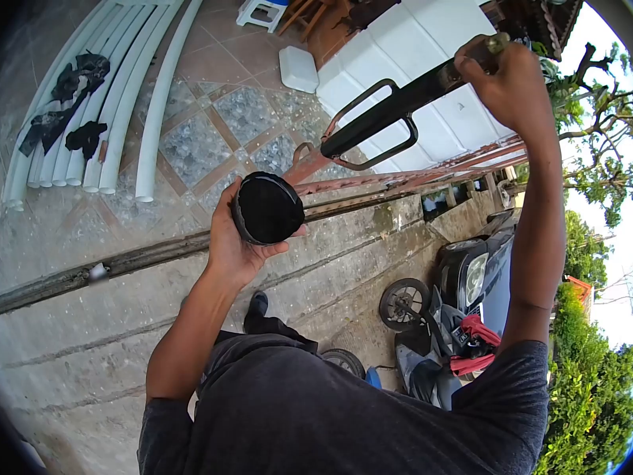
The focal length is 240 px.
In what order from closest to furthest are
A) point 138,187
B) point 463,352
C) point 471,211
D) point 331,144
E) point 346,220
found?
point 331,144 < point 138,187 < point 463,352 < point 346,220 < point 471,211

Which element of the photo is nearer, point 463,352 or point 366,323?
point 463,352

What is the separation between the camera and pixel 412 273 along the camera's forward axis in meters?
2.257

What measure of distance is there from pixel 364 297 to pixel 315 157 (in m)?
1.629

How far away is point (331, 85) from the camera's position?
1382 millimetres

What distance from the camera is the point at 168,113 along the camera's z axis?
0.977 metres

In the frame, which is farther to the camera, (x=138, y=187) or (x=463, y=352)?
(x=463, y=352)

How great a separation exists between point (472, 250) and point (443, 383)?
1.462 m

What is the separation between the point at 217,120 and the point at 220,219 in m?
1.183

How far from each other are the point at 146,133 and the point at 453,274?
2.611m

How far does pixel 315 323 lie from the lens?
1.623m

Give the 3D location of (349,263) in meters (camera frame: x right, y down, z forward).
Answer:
(0.244, 0.195, 1.814)

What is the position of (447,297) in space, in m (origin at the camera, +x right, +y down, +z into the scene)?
(1.237, 0.587, 2.032)

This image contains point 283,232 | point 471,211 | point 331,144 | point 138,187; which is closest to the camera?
point 283,232

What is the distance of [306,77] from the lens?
1358 millimetres

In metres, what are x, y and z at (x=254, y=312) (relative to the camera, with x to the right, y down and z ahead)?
(-0.357, 0.429, 1.312)

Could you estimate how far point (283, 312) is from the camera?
148.6 cm

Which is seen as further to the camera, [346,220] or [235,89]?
[346,220]

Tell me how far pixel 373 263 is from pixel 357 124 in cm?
167.7

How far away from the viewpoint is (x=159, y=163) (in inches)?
39.77

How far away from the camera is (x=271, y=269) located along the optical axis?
4.738 feet

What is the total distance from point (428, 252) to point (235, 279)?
8.601ft

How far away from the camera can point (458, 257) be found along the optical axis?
2.248m
